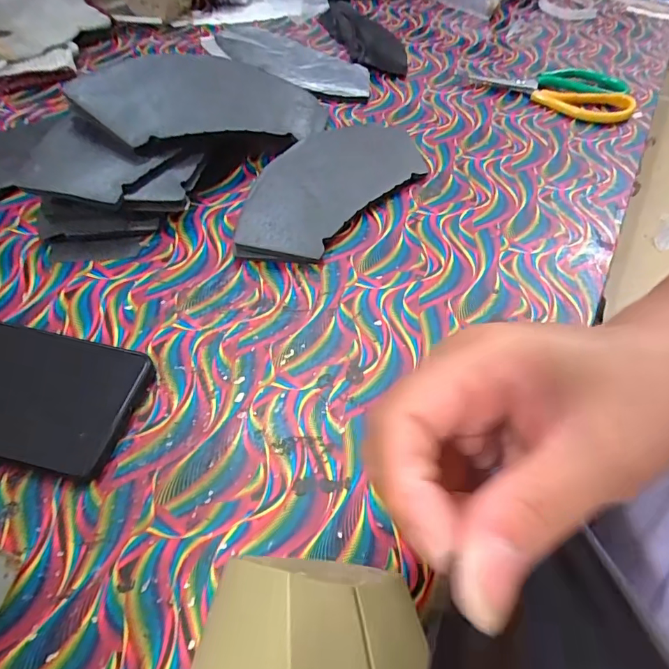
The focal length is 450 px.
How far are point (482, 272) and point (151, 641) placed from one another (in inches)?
11.84

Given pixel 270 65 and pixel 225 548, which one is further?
pixel 270 65

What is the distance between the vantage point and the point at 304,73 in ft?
1.56

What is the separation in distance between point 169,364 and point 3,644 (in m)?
0.15

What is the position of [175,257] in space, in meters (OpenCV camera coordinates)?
(-0.118, -0.057, 0.332)

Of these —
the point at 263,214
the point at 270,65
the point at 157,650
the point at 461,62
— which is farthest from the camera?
the point at 461,62

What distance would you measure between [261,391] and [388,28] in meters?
0.57

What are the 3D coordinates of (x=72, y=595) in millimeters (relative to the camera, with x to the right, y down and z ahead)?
(-120, 120, 205)

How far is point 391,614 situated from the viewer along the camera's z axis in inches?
4.74

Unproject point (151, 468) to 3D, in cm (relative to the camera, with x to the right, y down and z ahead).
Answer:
(-9.9, 7.2, 24.0)

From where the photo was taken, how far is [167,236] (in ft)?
1.13

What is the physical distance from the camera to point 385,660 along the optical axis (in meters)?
0.11

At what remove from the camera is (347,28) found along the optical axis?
55.4 centimetres

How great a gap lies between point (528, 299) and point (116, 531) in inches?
11.71

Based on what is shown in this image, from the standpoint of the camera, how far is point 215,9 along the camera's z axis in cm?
59.3

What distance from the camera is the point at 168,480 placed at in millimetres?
237

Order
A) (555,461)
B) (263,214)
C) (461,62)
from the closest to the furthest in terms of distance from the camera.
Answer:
1. (555,461)
2. (263,214)
3. (461,62)

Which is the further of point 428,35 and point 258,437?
point 428,35

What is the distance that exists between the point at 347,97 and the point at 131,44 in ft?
0.93

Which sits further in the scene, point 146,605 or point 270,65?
point 270,65

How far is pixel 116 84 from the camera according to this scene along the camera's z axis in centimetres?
33.8

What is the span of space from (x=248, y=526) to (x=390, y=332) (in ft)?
0.49

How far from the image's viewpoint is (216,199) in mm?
375
